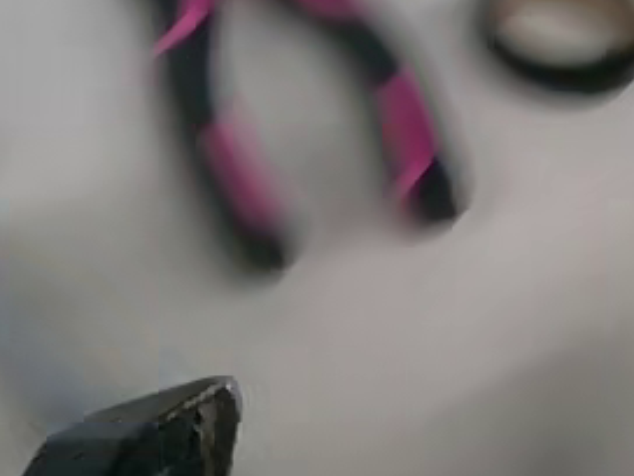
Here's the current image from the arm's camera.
From the viewpoint of this photo, the point at column 141, row 29 is 21 cm away.
The Euclidean distance from the point at column 327, row 31 to the point at column 280, row 148 measures 3 cm.
From the point at column 136, row 465 to the point at column 141, row 29 it is 15 cm.
The distance from the camera to the point at column 136, row 465 is 7 cm.
